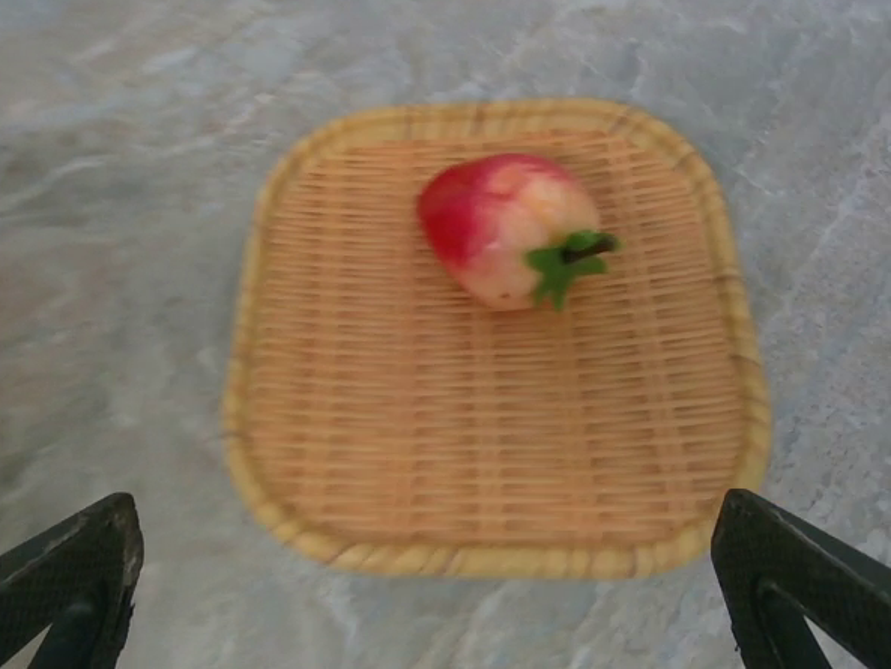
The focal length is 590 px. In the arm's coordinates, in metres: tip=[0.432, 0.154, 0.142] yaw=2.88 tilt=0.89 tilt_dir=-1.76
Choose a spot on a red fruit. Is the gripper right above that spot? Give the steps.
Red fruit: at (508, 230)
Going straight down, the gripper lands at: (458, 553)
Offset right in the image ≈ 0.022 m
Offset up in the image ≈ 0.104 m
Image right, in the arm's axes = (cos(yaw), sin(yaw)) = (cos(2.88), sin(2.88)) = (-0.966, 0.259)
Image up, in the arm's axes = (-sin(yaw), cos(yaw)) = (-0.259, -0.966)
Move = offset right × image right + offset up × image up = 0.022 × (-0.966, 0.259) + 0.104 × (-0.259, -0.966) = (-0.048, -0.095) m
New position = tip + move = (0.432, 0.154) + (-0.048, -0.095) = (0.384, 0.059) m
Distance to move = √((-0.048)² + (-0.095)²) = 0.106 m
Lined up (within 0.02 m)? 0.106 ≥ 0.02, so no
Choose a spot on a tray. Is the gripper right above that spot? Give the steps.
Tray: at (380, 474)
Going straight down, the gripper lands at: (458, 553)
Offset right in the image ≈ -0.028 m
Offset up in the image ≈ 0.028 m
Image right, in the arm's axes = (cos(yaw), sin(yaw)) = (cos(2.88), sin(2.88)) = (-0.966, 0.259)
Image up, in the arm's axes = (-sin(yaw), cos(yaw)) = (-0.259, -0.966)
Move = offset right × image right + offset up × image up = -0.028 × (-0.966, 0.259) + 0.028 × (-0.259, -0.966) = (0.020, -0.034) m
New position = tip + move = (0.432, 0.154) + (0.020, -0.034) = (0.452, 0.120) m
Distance to move = √(0.020² + (-0.034)²) = 0.039 m
Lined up (within 0.02 m)? 0.039 ≥ 0.02, so no
